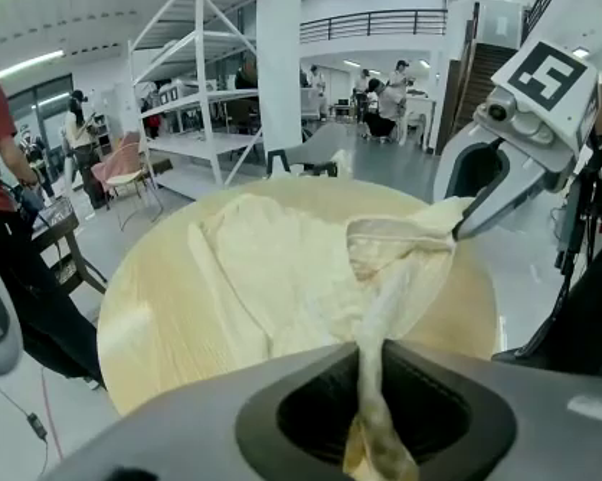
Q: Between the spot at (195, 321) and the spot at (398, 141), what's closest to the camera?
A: The spot at (195, 321).
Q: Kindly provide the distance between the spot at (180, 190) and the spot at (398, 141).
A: ~3.2m.
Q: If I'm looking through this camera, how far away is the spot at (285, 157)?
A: ~1.4m.
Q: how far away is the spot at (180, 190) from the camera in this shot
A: ~2.3m.
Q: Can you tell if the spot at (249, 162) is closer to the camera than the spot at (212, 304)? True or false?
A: False.
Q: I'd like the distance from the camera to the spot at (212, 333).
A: ~0.2m.
